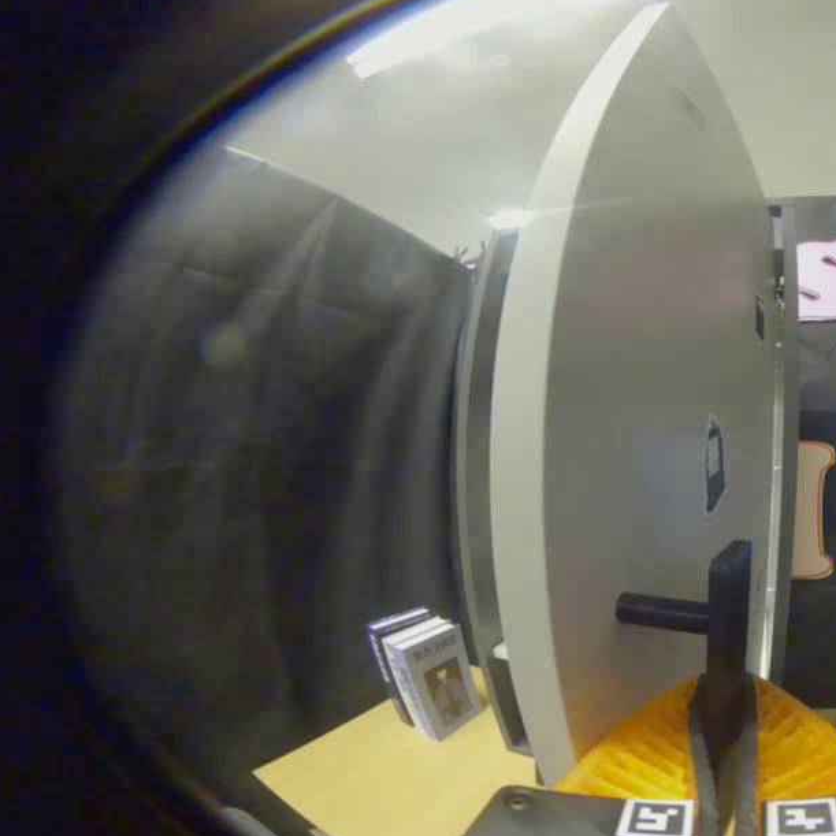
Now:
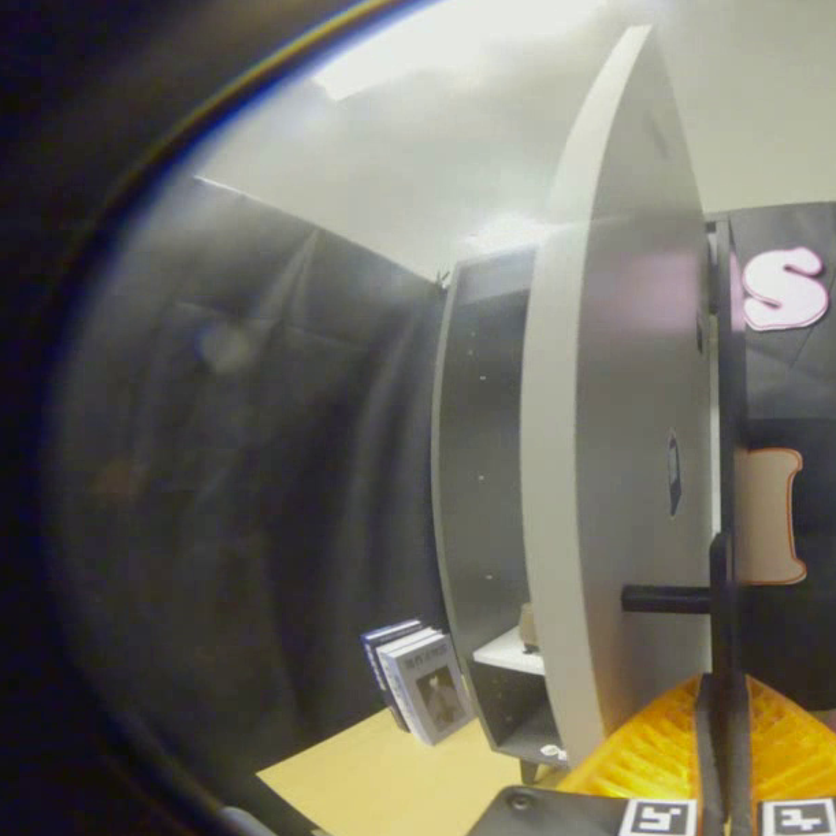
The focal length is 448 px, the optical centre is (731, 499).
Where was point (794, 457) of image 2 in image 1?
[827, 451]
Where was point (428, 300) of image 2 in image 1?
[446, 275]
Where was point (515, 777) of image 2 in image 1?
[523, 776]
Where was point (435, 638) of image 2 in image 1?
[445, 628]
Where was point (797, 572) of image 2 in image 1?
[823, 567]
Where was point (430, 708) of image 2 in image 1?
[437, 701]
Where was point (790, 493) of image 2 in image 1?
[821, 487]
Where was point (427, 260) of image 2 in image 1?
[446, 236]
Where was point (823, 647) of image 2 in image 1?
out of view
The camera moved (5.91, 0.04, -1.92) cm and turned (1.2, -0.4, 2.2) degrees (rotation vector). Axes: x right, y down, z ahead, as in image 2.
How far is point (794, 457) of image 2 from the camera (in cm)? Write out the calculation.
Match in image 1: (827, 451)
Lens distortion: too large to triangulate
Depth ≈ 81.5 cm
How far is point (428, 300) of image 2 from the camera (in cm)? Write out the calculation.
Match in image 1: (446, 275)
Lens distortion: too large to triangulate
Depth ≈ 93.6 cm
